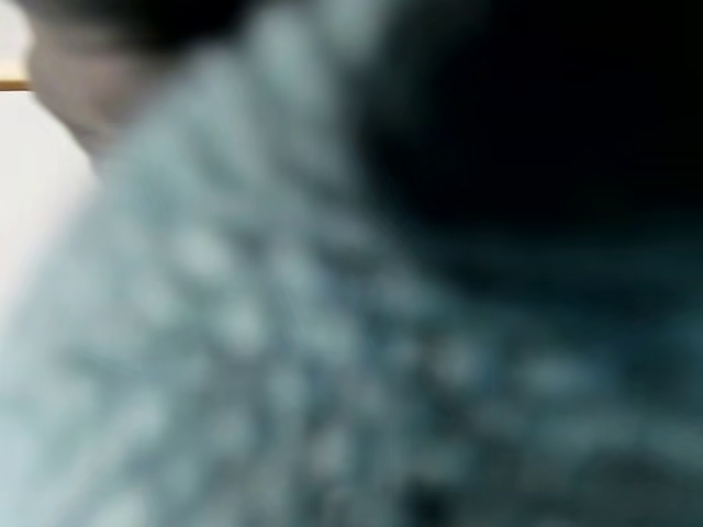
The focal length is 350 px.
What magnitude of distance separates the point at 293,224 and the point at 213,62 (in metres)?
0.052

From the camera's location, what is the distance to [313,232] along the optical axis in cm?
7.9

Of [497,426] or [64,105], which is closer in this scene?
[497,426]

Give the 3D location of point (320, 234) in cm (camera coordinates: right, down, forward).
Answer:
(-0.3, -1.1, 7.9)

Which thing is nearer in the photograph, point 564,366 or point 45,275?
point 564,366

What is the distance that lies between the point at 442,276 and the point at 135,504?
0.298ft

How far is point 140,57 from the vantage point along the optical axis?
95 mm

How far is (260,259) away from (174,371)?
4.4 centimetres

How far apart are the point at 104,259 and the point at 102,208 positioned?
0.019 m

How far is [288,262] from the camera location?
0.084m

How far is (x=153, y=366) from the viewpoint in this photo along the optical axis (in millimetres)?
105

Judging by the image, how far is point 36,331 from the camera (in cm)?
14.2

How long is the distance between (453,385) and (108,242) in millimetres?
127

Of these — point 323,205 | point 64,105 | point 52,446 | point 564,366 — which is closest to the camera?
point 564,366

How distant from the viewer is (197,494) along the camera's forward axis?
82 mm

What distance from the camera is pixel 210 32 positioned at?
92 millimetres

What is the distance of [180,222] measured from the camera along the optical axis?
10.3 centimetres

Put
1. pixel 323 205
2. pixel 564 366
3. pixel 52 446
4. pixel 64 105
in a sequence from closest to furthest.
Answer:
1. pixel 564 366
2. pixel 323 205
3. pixel 52 446
4. pixel 64 105

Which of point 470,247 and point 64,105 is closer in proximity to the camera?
point 470,247

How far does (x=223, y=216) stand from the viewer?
3.77 inches

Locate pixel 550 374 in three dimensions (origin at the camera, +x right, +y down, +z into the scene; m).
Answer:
(0.034, 0.015, 0.055)

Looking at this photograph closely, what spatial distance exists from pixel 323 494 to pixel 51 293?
0.468 ft

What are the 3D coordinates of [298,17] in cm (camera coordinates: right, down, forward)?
(-0.7, -5.1, 6.8)
